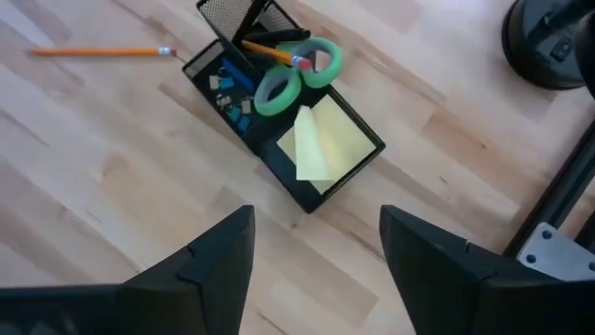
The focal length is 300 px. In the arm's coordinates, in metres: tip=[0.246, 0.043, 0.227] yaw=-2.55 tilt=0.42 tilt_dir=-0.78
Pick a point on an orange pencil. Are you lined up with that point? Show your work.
Orange pencil: at (265, 51)
Where the gripper would land: (324, 193)
Gap right in the image ≈ -0.050 m
Gap up in the image ≈ 0.123 m
Image right, in the arm's axes = (cos(yaw), sin(yaw)) = (cos(-2.55), sin(-2.55)) = (-0.830, -0.558)
Image up, in the arm's axes = (-sin(yaw), cos(yaw)) = (0.558, -0.830)
Move = gap right · image right + gap up · image up = -0.050 · (-0.830, -0.558) + 0.123 · (0.558, -0.830) = (0.110, -0.074) m
Goal = tip + move = (0.246, 0.043) + (0.110, -0.074) = (0.356, -0.031) m
Length of the move = √(0.110² + (-0.074)²) = 0.133 m
Lined up (within 0.02 m)? 0.133 ≥ 0.02, so no
